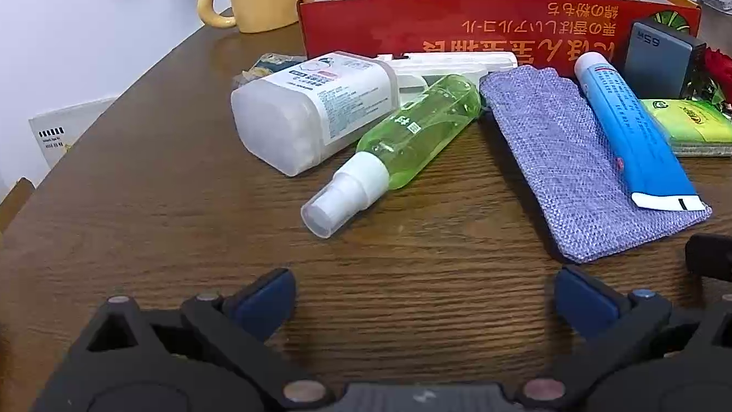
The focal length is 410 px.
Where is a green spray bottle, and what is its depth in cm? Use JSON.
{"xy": [392, 154], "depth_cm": 19.1}
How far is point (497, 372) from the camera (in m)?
0.13
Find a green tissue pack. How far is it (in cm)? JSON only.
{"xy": [696, 129], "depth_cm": 21.5}
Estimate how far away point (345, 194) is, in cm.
17.5
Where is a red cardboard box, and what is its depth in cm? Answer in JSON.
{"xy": [547, 30], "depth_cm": 28.6}
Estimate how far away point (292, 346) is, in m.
0.14
